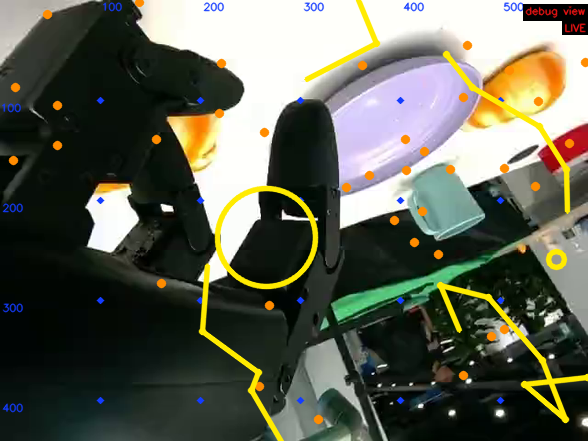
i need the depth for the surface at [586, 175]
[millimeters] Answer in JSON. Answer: {"answer_mm": 1737}
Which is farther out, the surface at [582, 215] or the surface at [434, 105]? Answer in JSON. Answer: {"answer": "surface at [582, 215]"}
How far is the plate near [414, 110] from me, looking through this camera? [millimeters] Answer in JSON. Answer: {"answer_mm": 349}
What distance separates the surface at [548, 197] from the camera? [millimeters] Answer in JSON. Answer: {"answer_mm": 1897}
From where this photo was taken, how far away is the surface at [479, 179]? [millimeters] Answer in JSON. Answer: {"answer_mm": 686}
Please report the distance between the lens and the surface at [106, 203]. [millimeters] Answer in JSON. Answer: {"answer_mm": 281}
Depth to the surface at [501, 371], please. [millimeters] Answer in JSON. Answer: {"answer_mm": 4230}
